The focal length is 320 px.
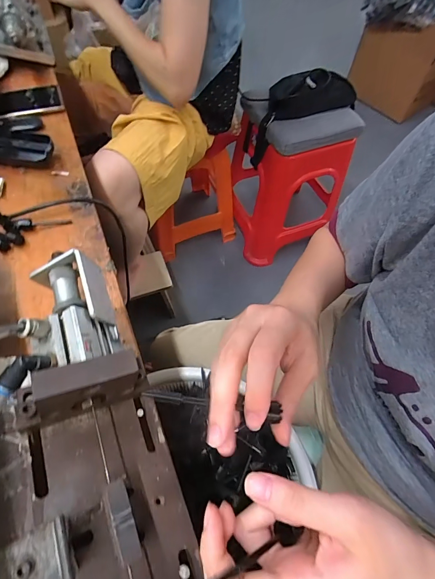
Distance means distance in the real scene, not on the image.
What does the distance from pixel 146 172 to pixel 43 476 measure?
0.567 m

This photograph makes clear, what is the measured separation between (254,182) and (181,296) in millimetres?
649

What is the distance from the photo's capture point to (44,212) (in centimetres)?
42.0

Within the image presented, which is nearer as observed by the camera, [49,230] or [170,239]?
[49,230]

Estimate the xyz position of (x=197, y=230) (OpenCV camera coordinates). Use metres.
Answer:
(-0.076, -0.225, 1.205)

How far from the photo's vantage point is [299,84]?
0.854 m

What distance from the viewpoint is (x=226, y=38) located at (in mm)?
693

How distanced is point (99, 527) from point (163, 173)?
2.097ft

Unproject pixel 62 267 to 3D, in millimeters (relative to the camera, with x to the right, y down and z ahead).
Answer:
(-149, -21, 304)

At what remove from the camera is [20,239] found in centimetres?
39.7

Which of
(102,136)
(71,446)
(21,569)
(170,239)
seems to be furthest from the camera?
(170,239)

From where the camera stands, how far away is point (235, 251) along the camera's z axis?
1.297 m

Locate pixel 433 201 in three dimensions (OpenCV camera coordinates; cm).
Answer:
(15.4, -6.3, 22.7)

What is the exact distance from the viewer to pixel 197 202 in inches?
58.12

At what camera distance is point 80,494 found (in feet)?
0.789

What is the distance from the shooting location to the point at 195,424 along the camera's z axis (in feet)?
1.433

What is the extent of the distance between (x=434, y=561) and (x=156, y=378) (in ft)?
1.284

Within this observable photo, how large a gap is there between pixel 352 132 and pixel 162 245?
2.357ft

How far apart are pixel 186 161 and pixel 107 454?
2.188ft

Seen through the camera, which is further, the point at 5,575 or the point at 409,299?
the point at 409,299

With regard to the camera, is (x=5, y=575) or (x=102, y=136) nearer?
(x=5, y=575)

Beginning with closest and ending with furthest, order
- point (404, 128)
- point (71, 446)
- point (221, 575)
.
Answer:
point (221, 575) → point (71, 446) → point (404, 128)

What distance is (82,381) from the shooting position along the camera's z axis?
0.729 ft
